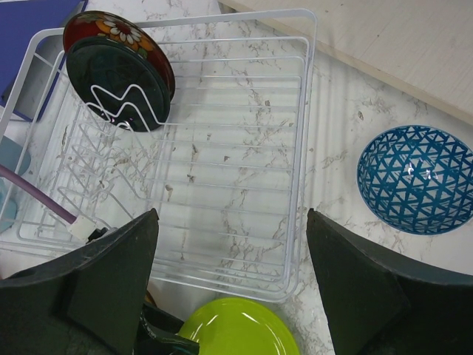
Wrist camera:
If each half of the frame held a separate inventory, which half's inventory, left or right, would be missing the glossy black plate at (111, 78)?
right
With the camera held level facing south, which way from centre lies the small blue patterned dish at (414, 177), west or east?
west
